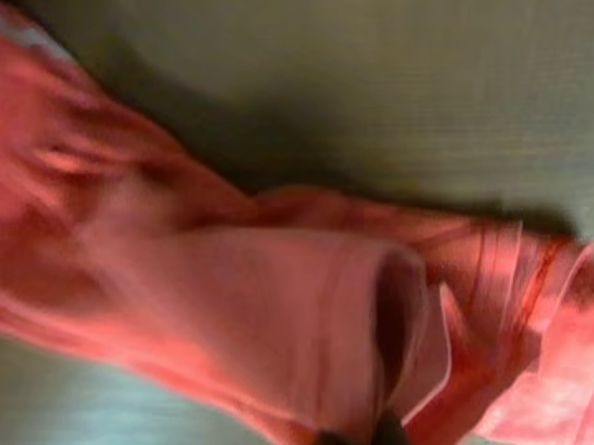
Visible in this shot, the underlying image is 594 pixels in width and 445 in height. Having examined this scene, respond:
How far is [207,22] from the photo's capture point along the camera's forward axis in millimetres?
250

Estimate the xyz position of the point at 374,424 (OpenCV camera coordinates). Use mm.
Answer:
(12, 32, 82)

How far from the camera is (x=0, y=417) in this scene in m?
0.329

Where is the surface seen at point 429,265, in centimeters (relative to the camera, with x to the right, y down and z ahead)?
(5.7, 1.8, 22.5)

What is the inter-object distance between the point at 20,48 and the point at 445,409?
251 millimetres

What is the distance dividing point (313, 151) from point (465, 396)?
12.8 cm

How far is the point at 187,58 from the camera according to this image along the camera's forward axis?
256 mm

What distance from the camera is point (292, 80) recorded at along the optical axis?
24.3 centimetres

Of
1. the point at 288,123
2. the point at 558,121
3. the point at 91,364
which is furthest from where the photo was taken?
the point at 91,364

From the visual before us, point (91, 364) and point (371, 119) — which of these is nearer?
point (371, 119)

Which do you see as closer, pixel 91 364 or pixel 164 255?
pixel 164 255

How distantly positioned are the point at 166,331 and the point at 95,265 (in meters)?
0.047

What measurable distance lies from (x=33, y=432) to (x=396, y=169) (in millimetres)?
259

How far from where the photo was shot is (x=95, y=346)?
0.273 m

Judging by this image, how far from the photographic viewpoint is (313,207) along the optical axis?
0.240m

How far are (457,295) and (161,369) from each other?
0.145 m

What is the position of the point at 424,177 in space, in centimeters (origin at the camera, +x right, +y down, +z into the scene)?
(5.7, -2.0, 23.4)

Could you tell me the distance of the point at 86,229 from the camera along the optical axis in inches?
10.13

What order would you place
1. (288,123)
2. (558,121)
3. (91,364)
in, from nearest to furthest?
(558,121) < (288,123) < (91,364)

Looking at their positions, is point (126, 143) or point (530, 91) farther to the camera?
point (126, 143)

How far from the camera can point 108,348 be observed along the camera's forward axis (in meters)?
0.268

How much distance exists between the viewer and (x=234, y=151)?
25.7 centimetres
